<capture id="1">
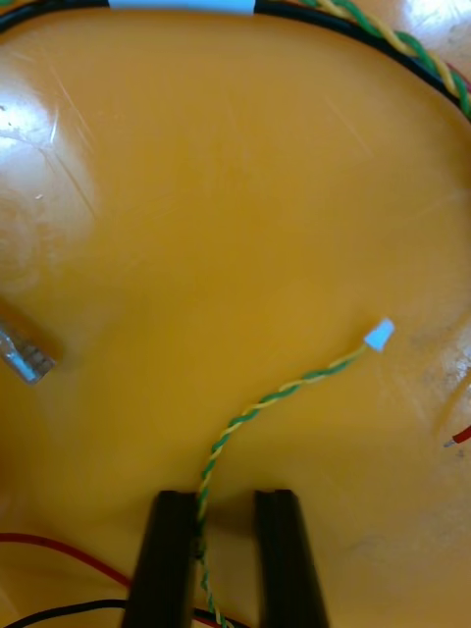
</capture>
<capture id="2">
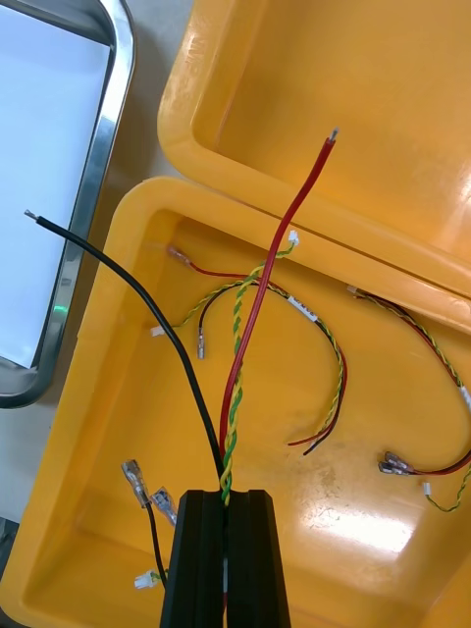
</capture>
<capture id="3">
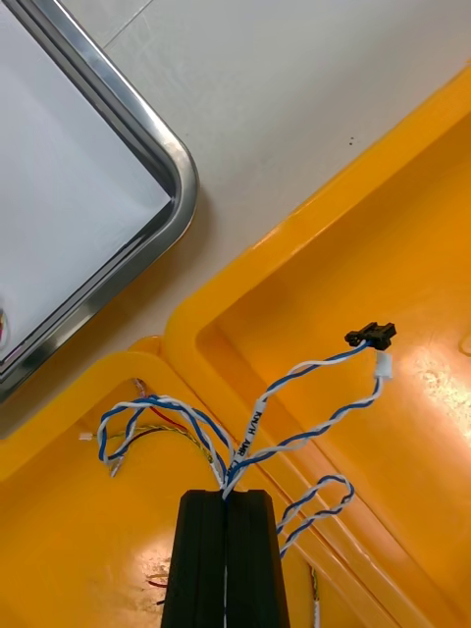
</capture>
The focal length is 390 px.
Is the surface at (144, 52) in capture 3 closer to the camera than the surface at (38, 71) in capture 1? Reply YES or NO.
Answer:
NO
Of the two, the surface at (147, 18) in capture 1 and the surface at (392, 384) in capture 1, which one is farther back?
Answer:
The surface at (392, 384) in capture 1
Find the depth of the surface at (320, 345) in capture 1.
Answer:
8.4 cm
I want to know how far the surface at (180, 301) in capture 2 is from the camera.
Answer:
25.9 cm
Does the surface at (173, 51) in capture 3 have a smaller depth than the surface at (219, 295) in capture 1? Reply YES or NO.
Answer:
NO
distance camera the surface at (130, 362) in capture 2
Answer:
27.3 cm
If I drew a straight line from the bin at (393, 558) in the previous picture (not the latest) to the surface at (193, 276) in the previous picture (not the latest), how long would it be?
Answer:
27.6 cm
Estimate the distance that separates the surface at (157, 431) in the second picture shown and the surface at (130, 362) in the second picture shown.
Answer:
5.7 cm
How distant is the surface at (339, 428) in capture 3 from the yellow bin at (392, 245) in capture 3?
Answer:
12.8 cm
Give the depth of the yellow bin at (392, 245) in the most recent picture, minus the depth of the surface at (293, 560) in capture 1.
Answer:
16.7 cm
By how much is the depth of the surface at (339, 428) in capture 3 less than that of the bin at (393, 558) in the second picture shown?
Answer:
4.1 cm
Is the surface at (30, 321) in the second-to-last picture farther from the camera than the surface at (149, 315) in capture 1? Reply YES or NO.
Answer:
YES
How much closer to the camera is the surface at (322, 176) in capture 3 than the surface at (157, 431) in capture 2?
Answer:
4.3 cm
